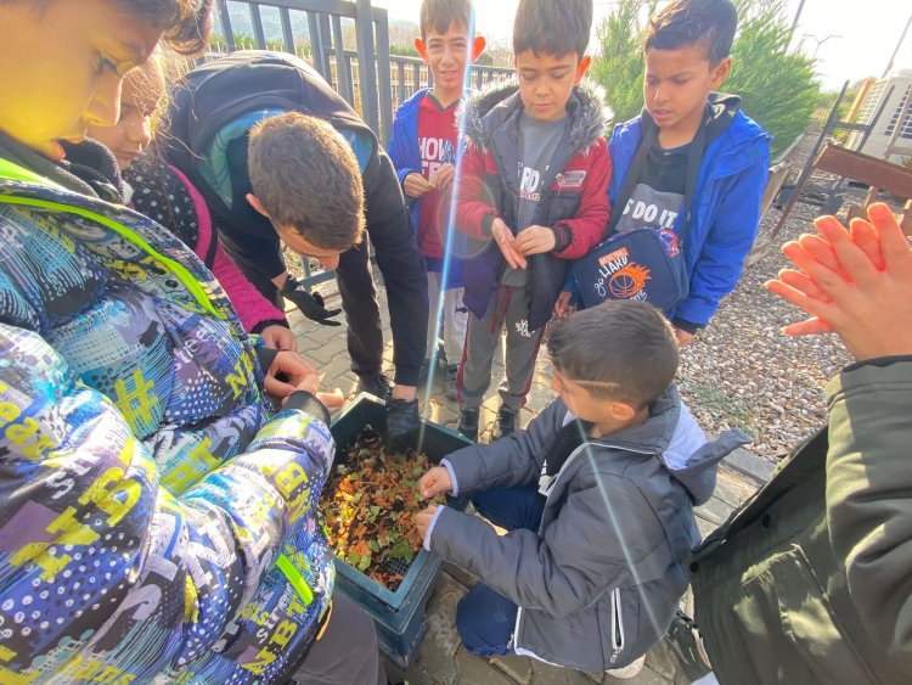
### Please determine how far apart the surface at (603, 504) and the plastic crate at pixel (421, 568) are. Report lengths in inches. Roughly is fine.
That's roughly 14 in.

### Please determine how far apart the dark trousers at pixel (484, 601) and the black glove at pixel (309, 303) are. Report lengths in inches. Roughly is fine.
That's roughly 33 in.

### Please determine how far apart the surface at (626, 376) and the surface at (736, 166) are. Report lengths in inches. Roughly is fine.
That's roughly 24 in.

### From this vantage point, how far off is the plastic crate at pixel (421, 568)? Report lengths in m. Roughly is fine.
It's roughly 0.90 m from the lens.

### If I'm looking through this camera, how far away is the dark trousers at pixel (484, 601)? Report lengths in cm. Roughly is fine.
About 101 cm from the camera.

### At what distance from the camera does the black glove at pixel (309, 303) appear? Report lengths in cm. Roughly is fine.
Approximately 133 cm.

